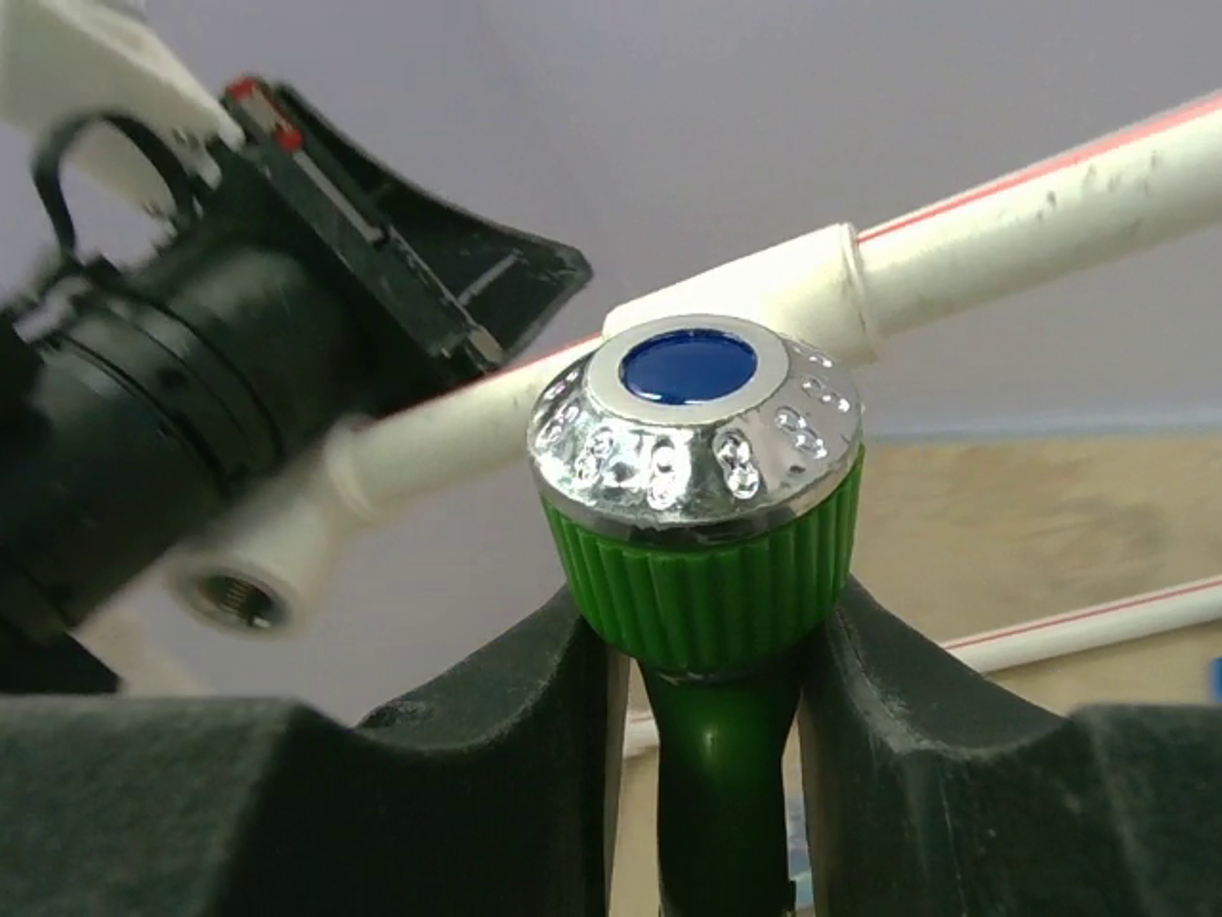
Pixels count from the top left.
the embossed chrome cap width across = 4 cm
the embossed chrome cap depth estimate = 9 cm
